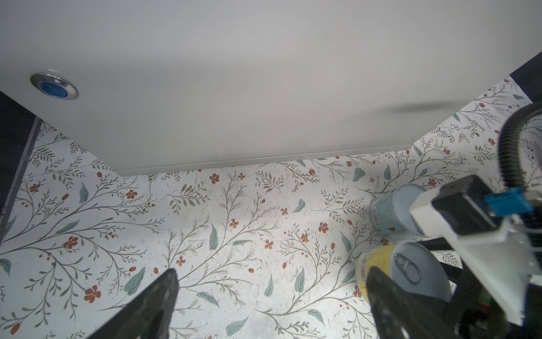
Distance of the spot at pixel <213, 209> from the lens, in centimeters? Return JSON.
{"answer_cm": 30.6}
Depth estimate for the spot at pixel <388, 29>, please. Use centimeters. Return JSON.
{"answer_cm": 15.8}
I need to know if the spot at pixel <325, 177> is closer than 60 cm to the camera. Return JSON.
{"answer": true}
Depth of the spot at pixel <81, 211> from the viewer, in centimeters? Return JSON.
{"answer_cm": 28.4}
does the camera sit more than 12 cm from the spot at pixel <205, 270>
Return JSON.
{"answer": true}
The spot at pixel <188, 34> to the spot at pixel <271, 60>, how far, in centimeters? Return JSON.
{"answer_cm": 6.7}
